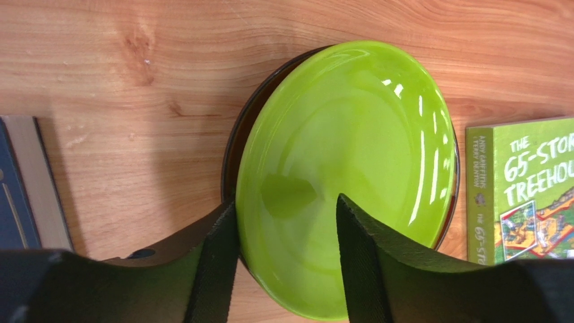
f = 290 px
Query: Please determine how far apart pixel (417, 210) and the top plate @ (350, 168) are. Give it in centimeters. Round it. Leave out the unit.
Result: 5
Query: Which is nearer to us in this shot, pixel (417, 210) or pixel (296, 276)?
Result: pixel (296, 276)
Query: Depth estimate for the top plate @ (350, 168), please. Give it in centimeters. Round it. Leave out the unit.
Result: 16
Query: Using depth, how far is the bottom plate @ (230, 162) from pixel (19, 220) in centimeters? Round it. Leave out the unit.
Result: 9
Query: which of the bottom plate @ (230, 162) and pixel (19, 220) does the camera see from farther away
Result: bottom plate @ (230, 162)
